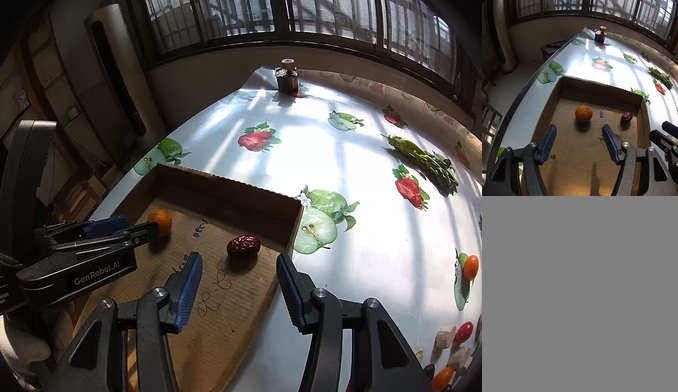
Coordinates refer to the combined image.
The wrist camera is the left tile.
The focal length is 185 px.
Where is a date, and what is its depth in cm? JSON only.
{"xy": [243, 246], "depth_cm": 16.3}
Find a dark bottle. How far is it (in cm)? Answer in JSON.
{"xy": [287, 78], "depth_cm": 37.1}
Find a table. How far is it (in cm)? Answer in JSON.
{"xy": [346, 241], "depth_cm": 16.6}
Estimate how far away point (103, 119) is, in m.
1.25
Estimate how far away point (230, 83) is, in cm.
111.7
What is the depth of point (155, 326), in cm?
5.4
